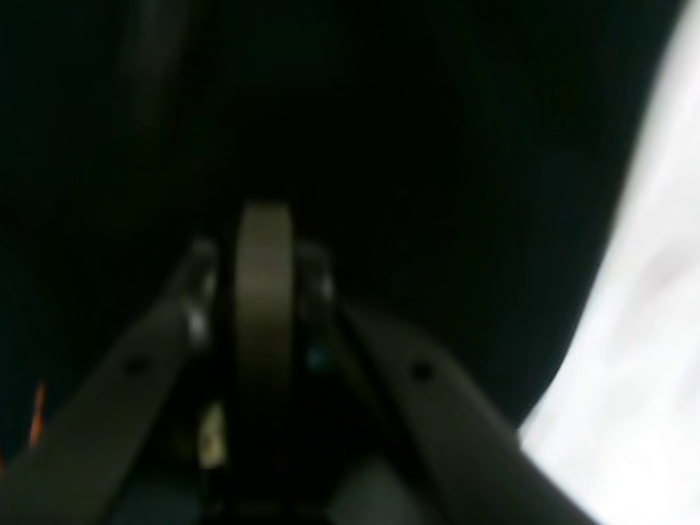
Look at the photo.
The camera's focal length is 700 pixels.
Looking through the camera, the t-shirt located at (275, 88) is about 18cm away.
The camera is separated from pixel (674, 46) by 18cm.
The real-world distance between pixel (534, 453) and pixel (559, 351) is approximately 3cm.
